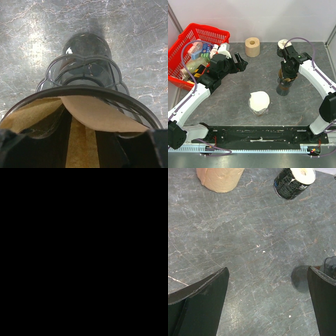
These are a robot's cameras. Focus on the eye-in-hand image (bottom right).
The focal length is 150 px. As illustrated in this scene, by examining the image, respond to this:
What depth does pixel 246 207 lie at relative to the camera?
0.469 meters

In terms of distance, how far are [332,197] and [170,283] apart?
72.2 centimetres

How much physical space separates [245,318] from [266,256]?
0.584ft

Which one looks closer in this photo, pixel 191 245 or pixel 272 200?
pixel 191 245

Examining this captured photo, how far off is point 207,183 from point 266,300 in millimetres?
353

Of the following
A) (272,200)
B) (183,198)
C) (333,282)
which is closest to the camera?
(333,282)

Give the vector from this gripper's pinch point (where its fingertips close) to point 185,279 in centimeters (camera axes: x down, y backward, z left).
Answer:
(4.2, -20.9, 16.3)

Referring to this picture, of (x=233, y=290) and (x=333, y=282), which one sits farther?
(x=233, y=290)

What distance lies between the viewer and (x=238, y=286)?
39.7cm

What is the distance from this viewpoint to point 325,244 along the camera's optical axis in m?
0.568

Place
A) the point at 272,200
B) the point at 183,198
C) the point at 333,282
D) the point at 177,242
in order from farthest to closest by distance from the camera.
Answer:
the point at 272,200
the point at 183,198
the point at 177,242
the point at 333,282

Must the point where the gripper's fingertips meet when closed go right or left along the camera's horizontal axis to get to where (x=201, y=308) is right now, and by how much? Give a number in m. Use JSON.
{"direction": "left", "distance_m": 0.046}

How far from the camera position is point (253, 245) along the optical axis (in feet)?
1.459

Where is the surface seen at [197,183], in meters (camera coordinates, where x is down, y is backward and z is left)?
(-0.185, -0.427, 0.147)

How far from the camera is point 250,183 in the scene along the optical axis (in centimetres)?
49.7

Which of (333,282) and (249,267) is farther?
(249,267)

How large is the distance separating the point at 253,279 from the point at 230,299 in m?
0.077

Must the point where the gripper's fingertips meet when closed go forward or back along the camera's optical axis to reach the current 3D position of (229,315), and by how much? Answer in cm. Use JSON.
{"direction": "forward", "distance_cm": 22.2}

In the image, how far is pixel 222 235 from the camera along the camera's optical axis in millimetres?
416

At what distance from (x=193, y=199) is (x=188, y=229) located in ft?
0.280

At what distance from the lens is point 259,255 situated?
1.457 feet

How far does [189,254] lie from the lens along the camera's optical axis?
0.374 m

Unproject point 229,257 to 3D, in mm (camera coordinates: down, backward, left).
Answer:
(14, -408, 59)

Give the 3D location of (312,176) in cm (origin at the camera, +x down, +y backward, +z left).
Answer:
(-24.8, -47.2, -19.9)

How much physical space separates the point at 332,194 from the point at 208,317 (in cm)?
77.2

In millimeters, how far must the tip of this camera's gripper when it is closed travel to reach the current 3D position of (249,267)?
275

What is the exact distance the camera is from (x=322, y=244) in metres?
0.561
